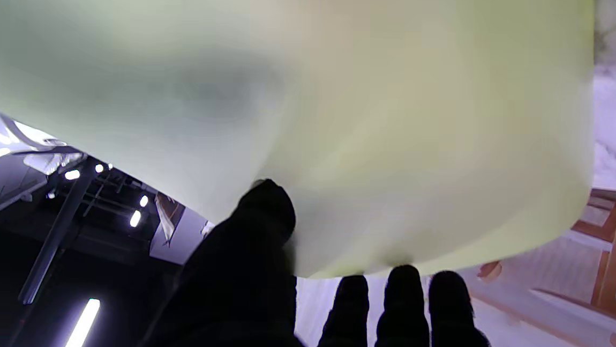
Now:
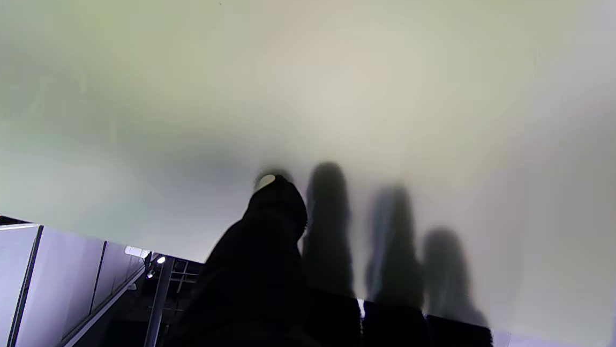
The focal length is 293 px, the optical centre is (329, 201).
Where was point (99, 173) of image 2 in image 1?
out of view
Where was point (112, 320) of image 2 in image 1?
out of view
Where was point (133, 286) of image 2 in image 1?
[28, 197]
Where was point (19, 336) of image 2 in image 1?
out of view
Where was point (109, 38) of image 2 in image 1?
out of view
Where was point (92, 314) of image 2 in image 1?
out of view
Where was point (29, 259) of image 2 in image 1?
out of view
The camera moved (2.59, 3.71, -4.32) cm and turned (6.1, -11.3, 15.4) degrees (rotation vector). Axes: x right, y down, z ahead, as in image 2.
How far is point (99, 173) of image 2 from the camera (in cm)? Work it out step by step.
Match in image 1: out of view, so can't triangulate
Depth by eye ≈ 12.4 cm
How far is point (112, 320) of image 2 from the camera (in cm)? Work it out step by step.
Match in image 1: out of view, so can't triangulate
Depth by eye ≈ 436.3 cm
